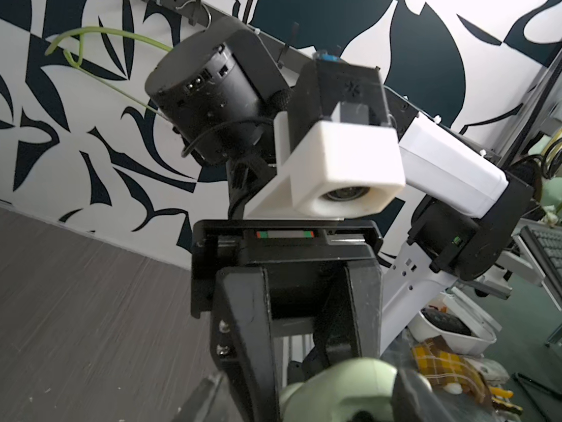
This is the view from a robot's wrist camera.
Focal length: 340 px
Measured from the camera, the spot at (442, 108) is 649 millimeters away.
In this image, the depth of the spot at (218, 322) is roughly 167 millimeters.
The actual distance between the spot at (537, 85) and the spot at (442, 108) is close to 185 millimeters.
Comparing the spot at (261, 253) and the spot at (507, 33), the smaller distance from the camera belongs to the spot at (261, 253).
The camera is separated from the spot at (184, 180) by 729 millimeters.
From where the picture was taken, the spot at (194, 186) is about 733 millimeters away.
